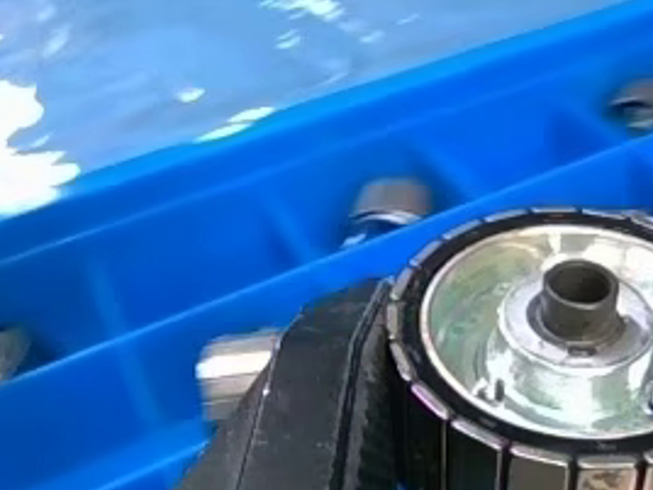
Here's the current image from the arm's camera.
Camera distance of the metal rollers @ (568, 398)? Round it. Tell me briefly.
3 in or so.
how far behind the spot at pixel (425, 344), depth-wise, is the spot at pixel (88, 435)? Round it. Tell me briefly.
6 in, approximately.
What is the distance between the camera and the spot at pixel (8, 403)? Round it. Tell me briefly.
9 in from the camera.
